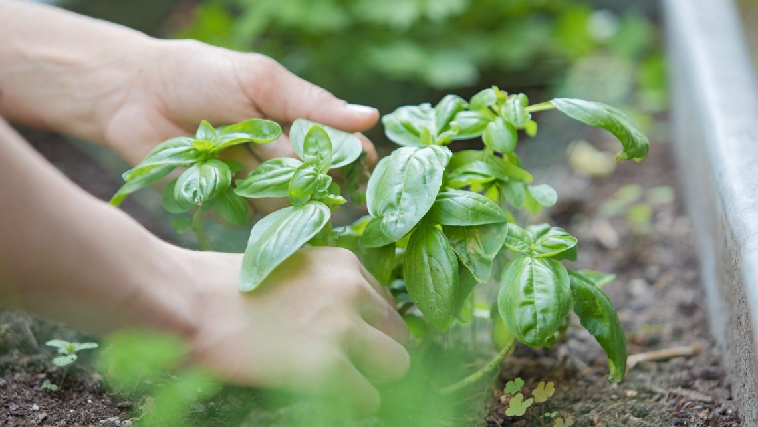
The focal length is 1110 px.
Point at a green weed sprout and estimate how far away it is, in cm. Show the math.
Location: (68, 351)
Opposite edges: (52, 360), (97, 345)
Span in pixels = √((97 − 52)² + (360 − 345)²) = 47 px
Physical span ≈ 2.2 cm
Depth = focal length × physical span / span in pixels = 1110 × 2.2 / 47 = 52.0 cm
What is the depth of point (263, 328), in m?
0.47
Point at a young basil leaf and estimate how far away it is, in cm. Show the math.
Location: (600, 320)
Opposite edges: (574, 271), (623, 378)
Span in pixels = √((623 − 574)² + (378 − 271)²) = 118 px
Physical span ≈ 5.3 cm
Depth = focal length × physical span / span in pixels = 1110 × 5.3 / 118 = 49.9 cm
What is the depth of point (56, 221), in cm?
42.5
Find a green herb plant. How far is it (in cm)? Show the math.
Location: (415, 211)
Opposite edges: (146, 158), (605, 276)
Span in pixels = √((605 − 146)² + (276 − 158)²) = 474 px
Physical span ≈ 21.1 cm
Depth = focal length × physical span / span in pixels = 1110 × 21.1 / 474 = 49.4 cm
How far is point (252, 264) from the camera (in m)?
0.46
